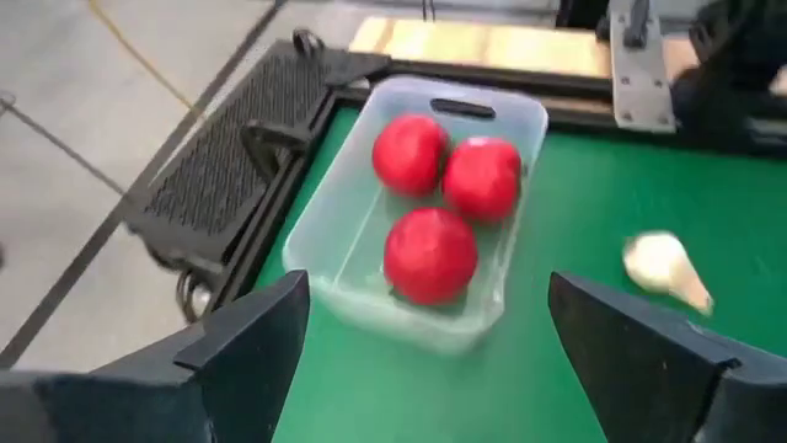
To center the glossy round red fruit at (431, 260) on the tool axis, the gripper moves 1.1 cm right and 5.3 cm down.
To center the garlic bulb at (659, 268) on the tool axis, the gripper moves 17.0 cm right and 6.5 cm down.
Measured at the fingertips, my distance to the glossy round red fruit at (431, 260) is 14.9 cm.
